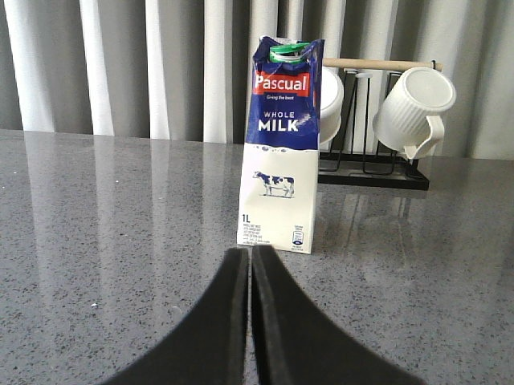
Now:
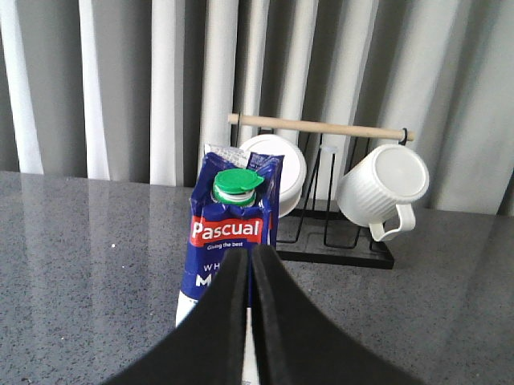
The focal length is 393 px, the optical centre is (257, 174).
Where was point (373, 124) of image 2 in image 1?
hidden
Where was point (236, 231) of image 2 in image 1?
[288, 86]
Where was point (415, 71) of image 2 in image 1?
[443, 22]
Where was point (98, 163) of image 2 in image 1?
[159, 124]
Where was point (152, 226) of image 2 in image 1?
[208, 164]
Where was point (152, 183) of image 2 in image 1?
[206, 141]
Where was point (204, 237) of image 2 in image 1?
[264, 86]
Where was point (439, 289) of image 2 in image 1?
[473, 201]
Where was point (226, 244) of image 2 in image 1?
[281, 96]
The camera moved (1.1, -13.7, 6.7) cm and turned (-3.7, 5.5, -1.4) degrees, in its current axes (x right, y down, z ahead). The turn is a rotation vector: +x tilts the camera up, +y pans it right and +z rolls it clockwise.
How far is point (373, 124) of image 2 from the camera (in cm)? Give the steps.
Same point in image 1: hidden, so can't triangulate
Estimated depth: about 70.0 cm
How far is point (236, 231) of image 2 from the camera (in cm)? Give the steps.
Same point in image 1: (288, 86)
Lens distortion: small
Without the rotation = (288, 86) rotated by (3.7, -5.5, 1.4) degrees = (253, 60)
Shift in y = 60 - 231 = -171 px
Pixels from centre = 60 - 174 = -114 px
Depth = (focal length * move down - pixels from centre * move ahead) / shift = (393 * (-13.7) - (-114) * 6.7) / (-171) = (-5384.1 - (-763.8)) / (-171) = -4620.3 / (-171) = 27.0 cm
